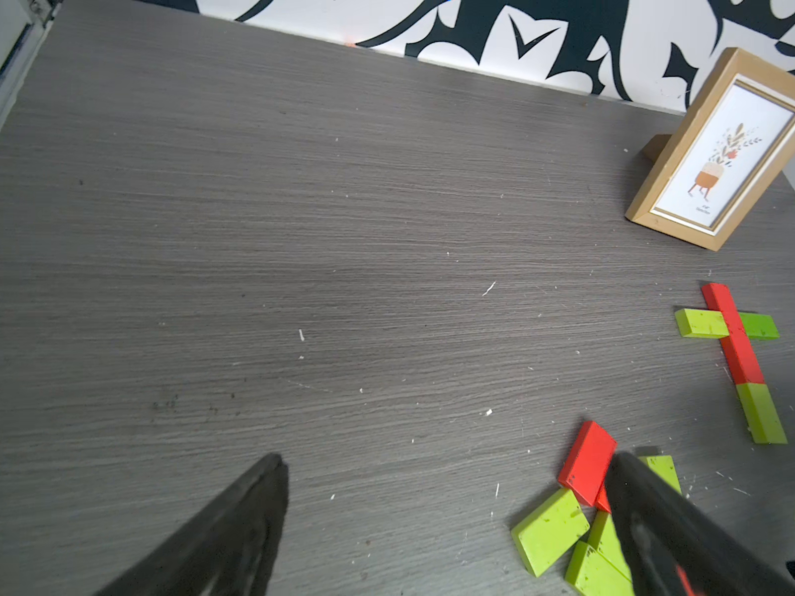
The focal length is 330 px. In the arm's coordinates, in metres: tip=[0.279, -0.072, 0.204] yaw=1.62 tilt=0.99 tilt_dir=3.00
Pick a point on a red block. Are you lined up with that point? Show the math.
Red block: at (590, 456)
Where the gripper would land if it went straight down: (375, 475)
Error right in the image ≈ 0.186 m
Error up in the image ≈ 0.014 m
Image right, in the arm's axes = (cos(yaw), sin(yaw)) = (cos(1.62), sin(1.62)) = (-0.049, 0.999)
Image up, in the arm's axes = (-sin(yaw), cos(yaw)) = (-0.999, -0.049)
Move = error right × image right + error up × image up = 0.186 × (-0.049, 0.999) + 0.014 × (-0.999, -0.049) = (-0.023, 0.185) m
New position = tip + move = (0.279, -0.072) + (-0.023, 0.185) = (0.256, 0.113) m
Distance to move = √((-0.023)² + 0.185²) = 0.186 m
Lined up (within 0.02 m)? 0.186 ≥ 0.02, so no
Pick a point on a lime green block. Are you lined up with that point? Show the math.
Lime green block: at (553, 526)
Where the gripper would land if it went straight down: (375, 475)
Error right in the image ≈ 0.141 m
Error up in the image ≈ -0.034 m
Image right, in the arm's axes = (cos(yaw), sin(yaw)) = (cos(1.62), sin(1.62)) = (-0.049, 0.999)
Image up, in the arm's axes = (-sin(yaw), cos(yaw)) = (-0.999, -0.049)
Move = error right × image right + error up × image up = 0.141 × (-0.049, 0.999) + (-0.034) × (-0.999, -0.049) = (0.027, 0.143) m
New position = tip + move = (0.279, -0.072) + (0.027, 0.143) = (0.306, 0.071) m
Distance to move = √(0.027² + 0.143²) = 0.146 m
Lined up (within 0.02 m)? 0.146 ≥ 0.02, so no
